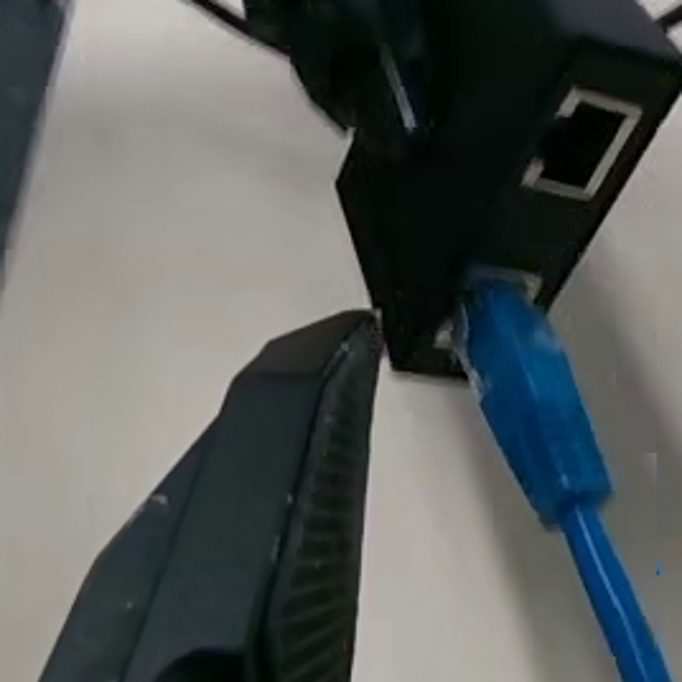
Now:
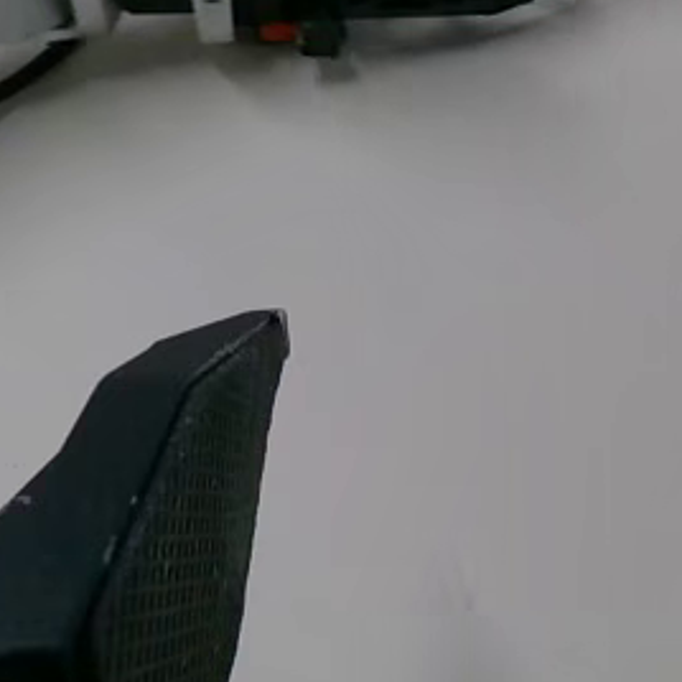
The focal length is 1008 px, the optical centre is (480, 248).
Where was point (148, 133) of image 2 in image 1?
hidden
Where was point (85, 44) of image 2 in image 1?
hidden
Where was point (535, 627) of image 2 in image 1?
out of view
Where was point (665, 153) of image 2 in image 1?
out of view
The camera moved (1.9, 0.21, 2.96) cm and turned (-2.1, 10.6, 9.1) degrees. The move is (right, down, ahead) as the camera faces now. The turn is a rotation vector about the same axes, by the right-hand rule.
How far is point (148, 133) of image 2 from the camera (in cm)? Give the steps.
Match in image 1: hidden, so can't triangulate
Depth ≈ 29.0 cm
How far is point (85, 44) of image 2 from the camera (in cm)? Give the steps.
Match in image 1: hidden, so can't triangulate
Depth ≈ 32.4 cm
